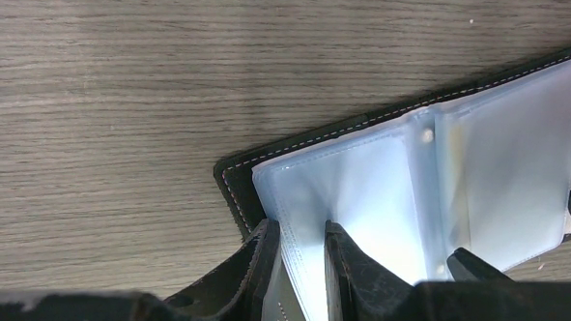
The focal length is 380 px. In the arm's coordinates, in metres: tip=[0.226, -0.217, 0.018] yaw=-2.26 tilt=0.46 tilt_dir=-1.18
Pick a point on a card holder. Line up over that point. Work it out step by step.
Card holder: at (430, 175)
Spot straight below the gripper: (301, 229)
Gap right in the picture ≈ 0.052 m
Gap up in the picture ≈ 0.018 m
Picture right, in the arm's axes = (cos(yaw), sin(yaw)) = (cos(-2.26), sin(-2.26)) = (-0.636, -0.772)
Picture up, in the arm's axes = (-sin(yaw), cos(yaw)) = (0.772, -0.636)
Move = gap right × picture right + gap up × picture up = 0.052 × (-0.636, -0.772) + 0.018 × (0.772, -0.636) = (-0.019, -0.052) m
Goal = tip + move = (0.226, -0.217) + (-0.019, -0.052) = (0.207, -0.269) m
Distance to move = √((-0.019)² + (-0.052)²) = 0.055 m
Already lined up (within 0.02 m)? 0.055 ≥ 0.02, so no
